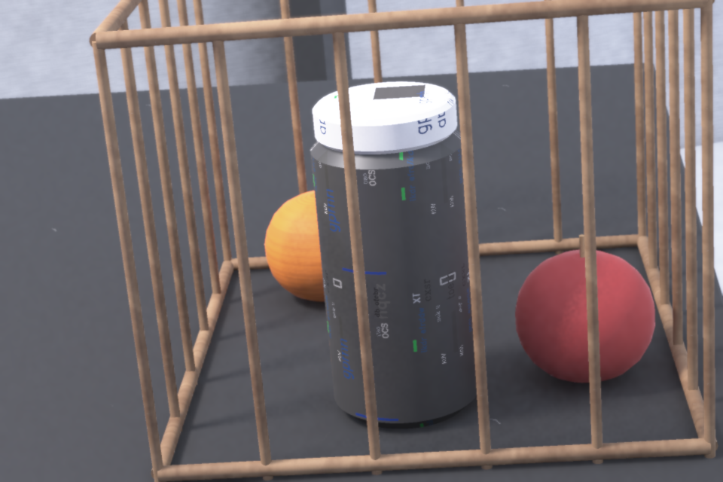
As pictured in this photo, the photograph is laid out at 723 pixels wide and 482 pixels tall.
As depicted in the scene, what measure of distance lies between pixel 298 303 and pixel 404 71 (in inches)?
115.84

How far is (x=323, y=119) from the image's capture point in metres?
0.682

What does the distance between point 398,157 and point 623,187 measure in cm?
35.4

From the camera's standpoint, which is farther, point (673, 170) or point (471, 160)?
point (673, 170)

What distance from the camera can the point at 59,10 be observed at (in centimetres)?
350.9

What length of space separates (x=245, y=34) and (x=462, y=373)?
0.191 m

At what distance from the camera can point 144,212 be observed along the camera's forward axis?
69.7 centimetres

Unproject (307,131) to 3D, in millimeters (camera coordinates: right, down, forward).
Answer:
(-39, -78, 1165)

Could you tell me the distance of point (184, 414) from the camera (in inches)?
29.11

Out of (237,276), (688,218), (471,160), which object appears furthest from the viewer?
(237,276)

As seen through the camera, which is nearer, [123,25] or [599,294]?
[123,25]

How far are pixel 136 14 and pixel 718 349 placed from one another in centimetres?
291.7

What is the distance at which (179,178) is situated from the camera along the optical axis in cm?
108.7

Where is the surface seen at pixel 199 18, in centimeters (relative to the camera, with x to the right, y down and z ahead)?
(-8.6, -11.8, 86.4)

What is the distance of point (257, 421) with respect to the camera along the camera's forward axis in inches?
26.64

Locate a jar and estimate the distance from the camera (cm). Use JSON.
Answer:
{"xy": [398, 253], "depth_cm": 68.4}

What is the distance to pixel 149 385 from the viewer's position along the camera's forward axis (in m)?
0.673

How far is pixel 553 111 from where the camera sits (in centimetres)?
87.3
